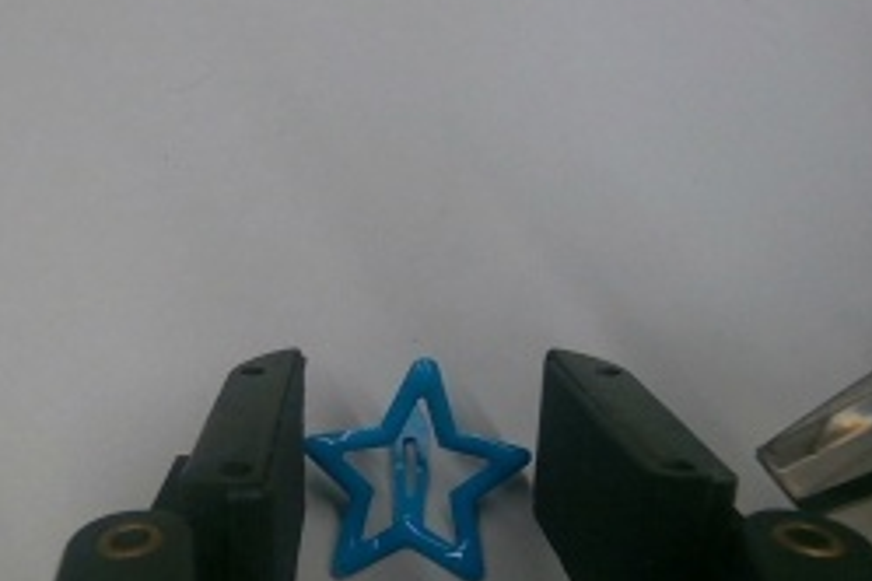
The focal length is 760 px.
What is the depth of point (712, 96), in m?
0.142
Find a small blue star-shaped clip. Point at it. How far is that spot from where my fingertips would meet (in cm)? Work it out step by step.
Where the fingertips would meet: at (401, 422), depth ≈ 11.2 cm
Small blue star-shaped clip: at (400, 435), depth ≈ 11.2 cm
Ahead = object depth - fingertip depth = 11.2 - 11.2 = 0.0 cm
Right of the fingertips ≈ 0.0 cm
Down from the fingertips ≈ 0.2 cm
Straight-line distance = √(ahead² + right² + down²) = √(0.0² + 0.0² + 0.2²) = 0.2 cm
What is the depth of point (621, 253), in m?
0.128
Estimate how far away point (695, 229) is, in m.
0.130
